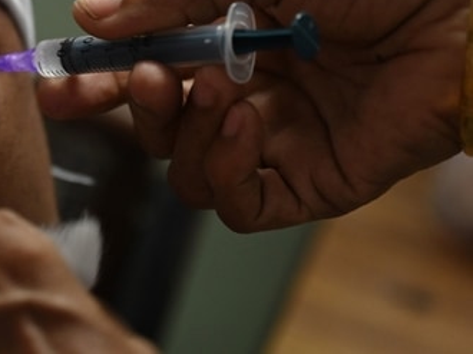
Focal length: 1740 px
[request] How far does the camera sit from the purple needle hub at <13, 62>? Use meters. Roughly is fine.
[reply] roughly 0.53 m
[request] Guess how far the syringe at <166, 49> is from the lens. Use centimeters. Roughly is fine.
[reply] roughly 50 cm
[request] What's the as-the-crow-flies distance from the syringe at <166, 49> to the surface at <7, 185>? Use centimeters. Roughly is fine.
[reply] roughly 7 cm
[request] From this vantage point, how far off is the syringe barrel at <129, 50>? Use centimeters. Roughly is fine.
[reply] roughly 51 cm
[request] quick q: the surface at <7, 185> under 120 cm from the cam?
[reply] yes
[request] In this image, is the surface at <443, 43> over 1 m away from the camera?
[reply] no
